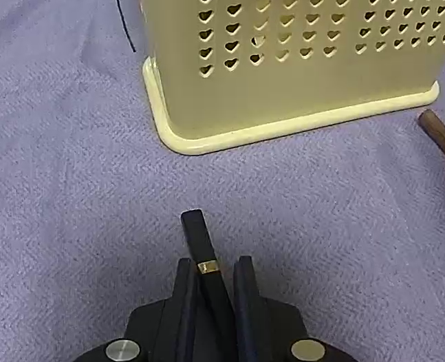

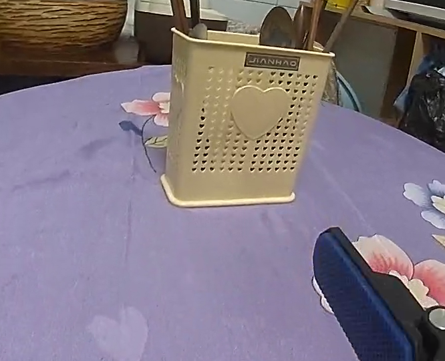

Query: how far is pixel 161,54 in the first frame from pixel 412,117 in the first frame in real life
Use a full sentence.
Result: The distance of pixel 412,117 in the first frame from pixel 161,54 in the first frame is about 11.4 centimetres.
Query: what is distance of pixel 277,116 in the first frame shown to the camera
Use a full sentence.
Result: Pixel 277,116 in the first frame shown sits 16.0 centimetres from the camera.
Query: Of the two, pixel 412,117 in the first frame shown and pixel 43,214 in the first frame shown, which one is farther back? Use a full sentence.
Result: Ranking pixel 412,117 in the first frame shown and pixel 43,214 in the first frame shown by depth, the farther comes out as pixel 412,117 in the first frame shown.
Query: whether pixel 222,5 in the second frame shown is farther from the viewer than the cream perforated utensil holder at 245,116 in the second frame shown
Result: Yep
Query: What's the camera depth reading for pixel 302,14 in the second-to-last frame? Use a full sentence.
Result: The estimated depth of pixel 302,14 in the second-to-last frame from the camera is 12.2 centimetres.
